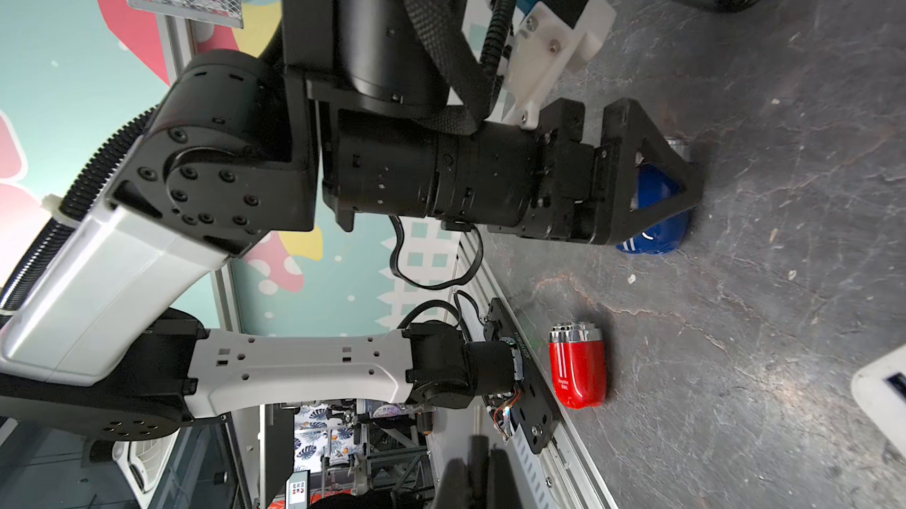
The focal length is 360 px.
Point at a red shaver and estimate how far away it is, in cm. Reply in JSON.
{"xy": [577, 340], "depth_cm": 30.2}
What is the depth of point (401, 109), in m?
0.157
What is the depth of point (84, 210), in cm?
18.4
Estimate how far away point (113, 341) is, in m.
0.230
